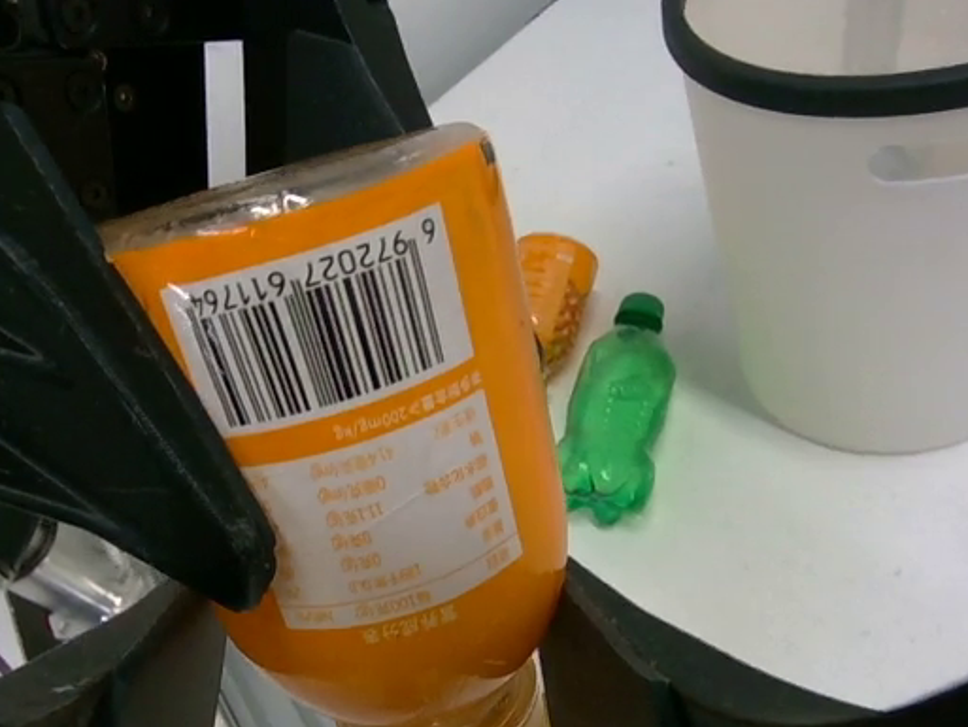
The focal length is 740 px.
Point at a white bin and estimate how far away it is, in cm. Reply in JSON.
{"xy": [840, 102], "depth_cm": 24.3}
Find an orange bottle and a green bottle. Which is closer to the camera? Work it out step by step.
Orange bottle: at (333, 297), depth ≈ 8.6 cm
Green bottle: at (627, 380), depth ≈ 45.7 cm
Depths: 8.6 < 45.7
Answer: orange bottle
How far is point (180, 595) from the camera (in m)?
0.118
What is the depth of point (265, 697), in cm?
49.1
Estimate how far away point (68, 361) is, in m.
0.091
